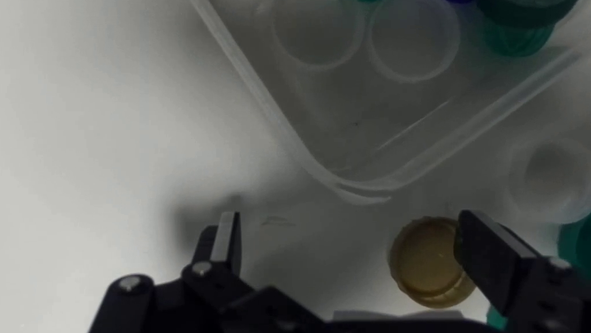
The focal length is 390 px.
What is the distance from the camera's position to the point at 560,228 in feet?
0.65

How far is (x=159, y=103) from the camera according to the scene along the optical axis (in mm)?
166

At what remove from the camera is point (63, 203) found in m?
0.16

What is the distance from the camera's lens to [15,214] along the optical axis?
15.4 cm

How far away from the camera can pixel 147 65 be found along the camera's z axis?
166 millimetres

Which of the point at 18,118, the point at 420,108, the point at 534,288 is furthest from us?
the point at 420,108

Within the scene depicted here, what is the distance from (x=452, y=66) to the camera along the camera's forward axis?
0.618 feet

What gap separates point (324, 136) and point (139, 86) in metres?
0.08

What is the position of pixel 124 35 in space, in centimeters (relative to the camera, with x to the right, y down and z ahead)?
(-7.3, -5.6, 16.5)

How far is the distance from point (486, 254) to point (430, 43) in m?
0.10

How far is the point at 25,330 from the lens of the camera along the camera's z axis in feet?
0.50

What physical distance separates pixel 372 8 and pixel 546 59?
9.0cm

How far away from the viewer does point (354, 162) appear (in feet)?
0.59

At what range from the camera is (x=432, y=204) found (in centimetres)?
18.6

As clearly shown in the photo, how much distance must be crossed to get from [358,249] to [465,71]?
0.10m

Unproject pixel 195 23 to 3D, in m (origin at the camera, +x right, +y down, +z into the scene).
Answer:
(-0.044, -0.062, 0.171)

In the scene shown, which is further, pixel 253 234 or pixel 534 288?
pixel 253 234

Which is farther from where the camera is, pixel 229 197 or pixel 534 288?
pixel 229 197

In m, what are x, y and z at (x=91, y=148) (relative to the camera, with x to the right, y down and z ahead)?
(-0.085, -0.008, 0.161)

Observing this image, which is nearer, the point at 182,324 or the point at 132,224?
the point at 182,324

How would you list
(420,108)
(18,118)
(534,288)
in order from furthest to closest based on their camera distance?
(420,108) → (18,118) → (534,288)

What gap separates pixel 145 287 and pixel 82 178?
7.9 cm

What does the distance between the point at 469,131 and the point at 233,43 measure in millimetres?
115
